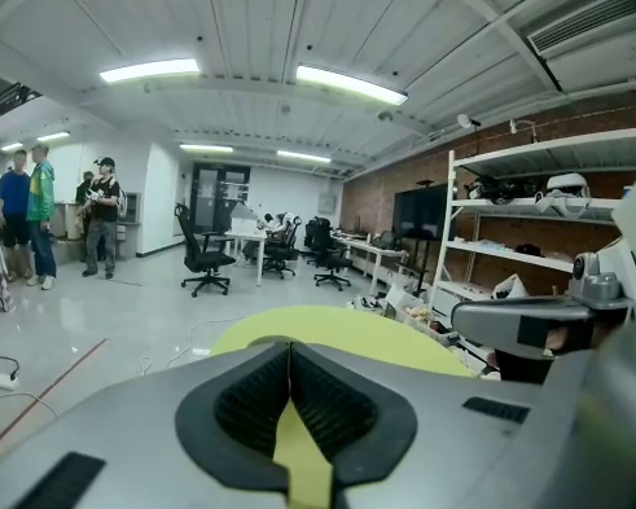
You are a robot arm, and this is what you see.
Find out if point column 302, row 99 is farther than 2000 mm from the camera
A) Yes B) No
A) Yes
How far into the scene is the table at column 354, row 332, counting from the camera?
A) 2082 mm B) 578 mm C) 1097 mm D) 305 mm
B) 578 mm
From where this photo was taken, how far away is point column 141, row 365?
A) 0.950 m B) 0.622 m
A) 0.950 m
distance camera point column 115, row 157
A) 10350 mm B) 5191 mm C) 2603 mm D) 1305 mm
C) 2603 mm
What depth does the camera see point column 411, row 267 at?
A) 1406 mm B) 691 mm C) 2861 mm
C) 2861 mm
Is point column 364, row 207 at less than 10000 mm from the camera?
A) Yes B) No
A) Yes
